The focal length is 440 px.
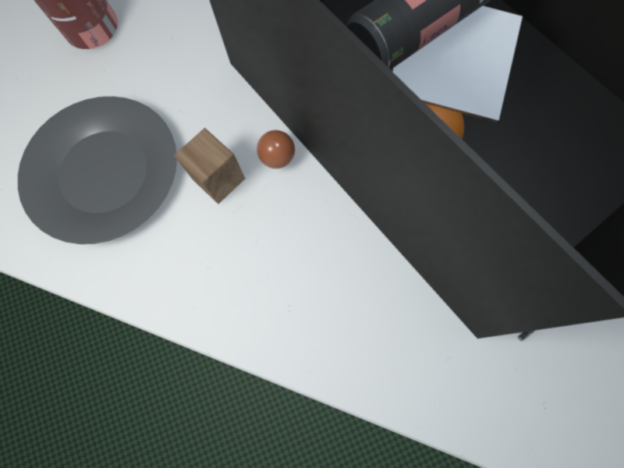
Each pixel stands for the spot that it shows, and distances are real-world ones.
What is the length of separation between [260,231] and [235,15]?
7.90 inches

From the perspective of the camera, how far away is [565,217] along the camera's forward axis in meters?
0.440

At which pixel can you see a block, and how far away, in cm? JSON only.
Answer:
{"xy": [210, 165], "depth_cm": 40.7}

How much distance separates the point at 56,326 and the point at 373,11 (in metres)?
1.063

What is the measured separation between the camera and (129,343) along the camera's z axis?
1048mm

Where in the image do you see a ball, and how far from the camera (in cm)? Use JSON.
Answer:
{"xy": [275, 149], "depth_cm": 43.5}

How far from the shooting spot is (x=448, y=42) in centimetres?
40.1

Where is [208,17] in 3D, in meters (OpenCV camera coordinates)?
(-0.125, -0.261, 0.528)

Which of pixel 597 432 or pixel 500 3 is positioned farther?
pixel 500 3

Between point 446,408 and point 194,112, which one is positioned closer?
point 446,408

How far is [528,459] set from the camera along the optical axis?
38.4 cm

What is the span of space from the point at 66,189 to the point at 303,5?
1.105 ft

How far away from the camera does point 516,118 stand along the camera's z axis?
472mm

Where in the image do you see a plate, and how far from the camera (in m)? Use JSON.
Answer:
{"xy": [97, 170], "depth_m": 0.473}

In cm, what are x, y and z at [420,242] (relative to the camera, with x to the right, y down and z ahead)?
(9.2, 0.7, 37.1)

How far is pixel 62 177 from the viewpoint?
0.472 m

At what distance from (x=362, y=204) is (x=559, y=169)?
0.210 m

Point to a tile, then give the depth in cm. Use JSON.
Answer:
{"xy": [466, 65], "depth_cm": 39.9}

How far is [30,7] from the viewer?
54.3 centimetres

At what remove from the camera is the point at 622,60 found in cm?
44.5

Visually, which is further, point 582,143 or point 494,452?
point 582,143
